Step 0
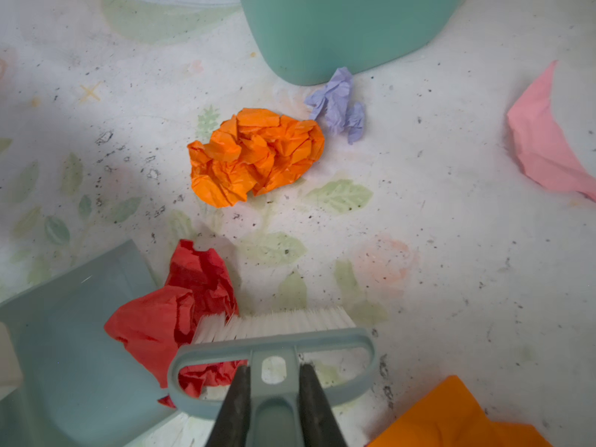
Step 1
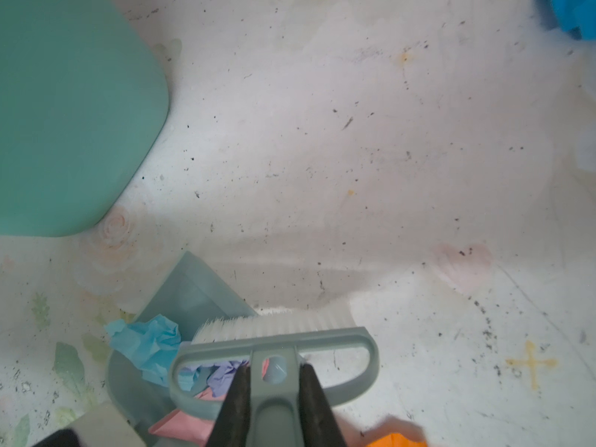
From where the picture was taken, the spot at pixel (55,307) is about 0.216 metres away.
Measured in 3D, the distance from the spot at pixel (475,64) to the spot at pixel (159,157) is 0.254 metres.
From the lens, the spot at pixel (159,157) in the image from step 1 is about 0.219 metres away.
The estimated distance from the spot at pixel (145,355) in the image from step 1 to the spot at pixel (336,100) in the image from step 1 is 0.229 metres.
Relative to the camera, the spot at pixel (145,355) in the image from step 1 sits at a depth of 0.168 metres.
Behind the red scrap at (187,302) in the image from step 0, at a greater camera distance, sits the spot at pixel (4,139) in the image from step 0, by 0.082 metres.
